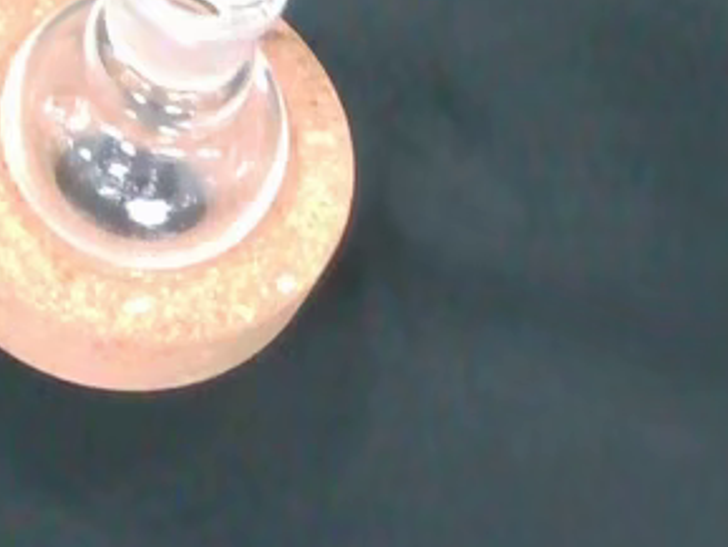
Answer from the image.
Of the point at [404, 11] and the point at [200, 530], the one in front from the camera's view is the point at [200, 530].
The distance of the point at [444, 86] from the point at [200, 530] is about 11.5 cm.
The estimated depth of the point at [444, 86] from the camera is 34.5 cm.
